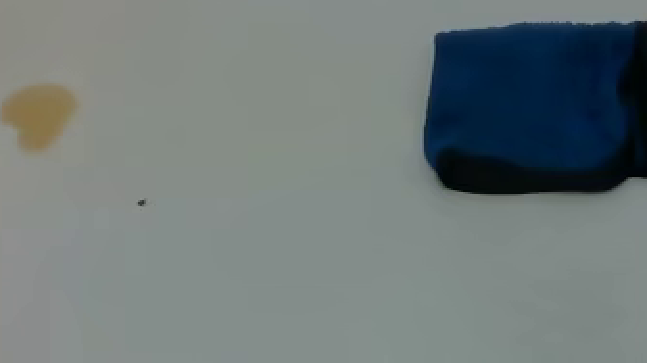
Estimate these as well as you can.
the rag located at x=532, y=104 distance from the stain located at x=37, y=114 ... 26.7 centimetres.
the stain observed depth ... 63.6 centimetres.
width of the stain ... 3.8 centimetres.
